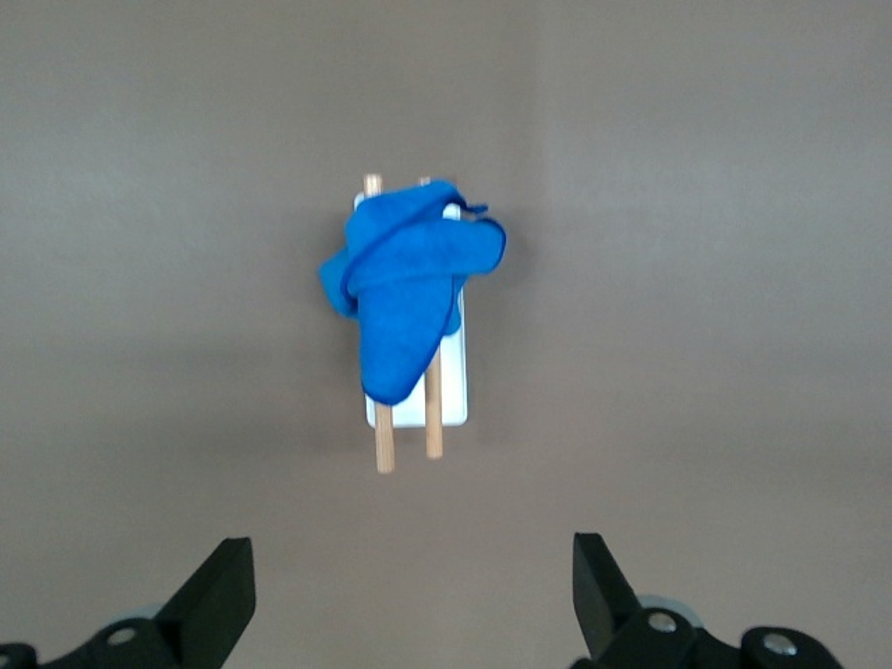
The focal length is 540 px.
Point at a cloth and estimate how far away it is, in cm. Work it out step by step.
Location: (404, 265)
Opposite edges: (359, 345), (456, 188)
Span in the image = √((456 − 359)² + (345 − 188)²) = 185 px
Real span ≈ 15.2 cm
Distance = focal length × real span / span in the image = 540 × 15.2 / 185 = 44.4 cm
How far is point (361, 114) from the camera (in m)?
0.53
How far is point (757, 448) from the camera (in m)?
0.59
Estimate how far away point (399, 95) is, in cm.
53.2
